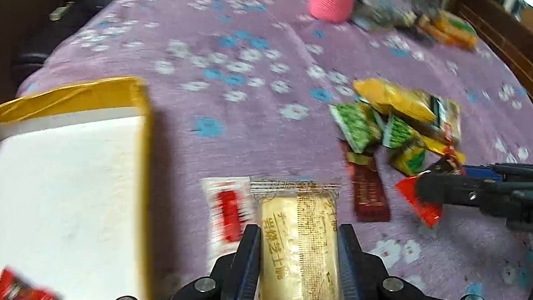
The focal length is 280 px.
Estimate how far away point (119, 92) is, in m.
0.212
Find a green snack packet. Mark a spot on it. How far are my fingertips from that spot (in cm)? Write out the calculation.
Where the fingertips would meet: pixel (297, 233), depth ≈ 13.1 cm
Green snack packet: pixel (355, 120), depth ≈ 23.7 cm
Ahead = object depth - fingertip depth = 23.7 - 13.1 = 10.6 cm
Right of the fingertips ≈ 5.0 cm
Down from the fingertips ≈ -7.0 cm
Straight-line distance = √(ahead² + right² + down²) = √(10.6² + 5.0² + (-7.0)²) = 13.7 cm
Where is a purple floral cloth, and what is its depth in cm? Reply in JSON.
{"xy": [243, 76], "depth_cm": 29.7}
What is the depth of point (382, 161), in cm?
24.7
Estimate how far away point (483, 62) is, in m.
0.450
